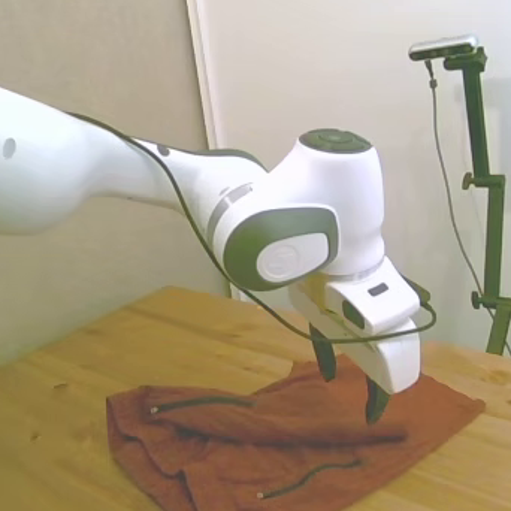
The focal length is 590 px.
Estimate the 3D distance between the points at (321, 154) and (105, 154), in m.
0.190
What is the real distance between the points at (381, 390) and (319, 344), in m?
0.105
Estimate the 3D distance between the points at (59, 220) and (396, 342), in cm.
33.1
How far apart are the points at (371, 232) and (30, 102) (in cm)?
32.0
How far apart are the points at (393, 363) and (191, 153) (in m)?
0.291
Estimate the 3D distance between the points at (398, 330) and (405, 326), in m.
0.010
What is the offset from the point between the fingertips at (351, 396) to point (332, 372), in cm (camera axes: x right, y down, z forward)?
-2.0, -2.2, 2.8
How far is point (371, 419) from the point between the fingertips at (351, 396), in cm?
5.2
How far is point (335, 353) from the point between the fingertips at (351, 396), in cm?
5.5
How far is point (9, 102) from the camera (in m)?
0.409
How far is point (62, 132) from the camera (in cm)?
42.6
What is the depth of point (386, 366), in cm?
57.3
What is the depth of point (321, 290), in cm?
59.3
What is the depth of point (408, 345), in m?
0.571
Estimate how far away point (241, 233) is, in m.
0.507
